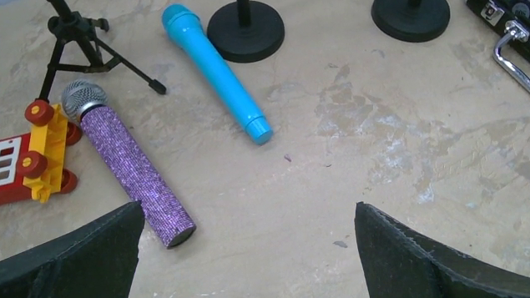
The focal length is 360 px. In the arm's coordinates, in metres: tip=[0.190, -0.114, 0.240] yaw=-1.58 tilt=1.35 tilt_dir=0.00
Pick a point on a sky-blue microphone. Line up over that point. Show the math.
Sky-blue microphone: pixel (180, 19)
Where the gripper would land: (268, 291)
Gap right in the image ≈ -0.113 m
Gap up in the image ≈ 0.326 m
Image right, in the arm's axes = (cos(yaw), sin(yaw)) = (cos(-1.58), sin(-1.58)) = (-0.009, -1.000)
Image up, in the arm's axes = (-sin(yaw), cos(yaw)) = (1.000, -0.009)
Move = gap right × image right + gap up × image up = -0.113 × (-0.009, -1.000) + 0.326 × (1.000, -0.009) = (0.327, 0.110) m
Goal = tip + move = (0.190, -0.114) + (0.327, 0.110) = (0.517, -0.004) m
Length of the move = √(0.327² + 0.110²) = 0.345 m
Lined up already (within 0.02 m)? 0.345 ≥ 0.02, so no
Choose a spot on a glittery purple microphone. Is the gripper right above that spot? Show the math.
Glittery purple microphone: pixel (84, 100)
Where the gripper would land: (268, 291)
Gap right in the image ≈ -0.210 m
Gap up in the image ≈ 0.199 m
Image right, in the arm's axes = (cos(yaw), sin(yaw)) = (cos(-1.58), sin(-1.58)) = (-0.009, -1.000)
Image up, in the arm's axes = (-sin(yaw), cos(yaw)) = (1.000, -0.009)
Move = gap right × image right + gap up × image up = -0.210 × (-0.009, -1.000) + 0.199 × (1.000, -0.009) = (0.201, 0.208) m
Goal = tip + move = (0.190, -0.114) + (0.201, 0.208) = (0.391, 0.094) m
Length of the move = √(0.201² + 0.208²) = 0.289 m
Lined up (within 0.02 m)? 0.289 ≥ 0.02, so no
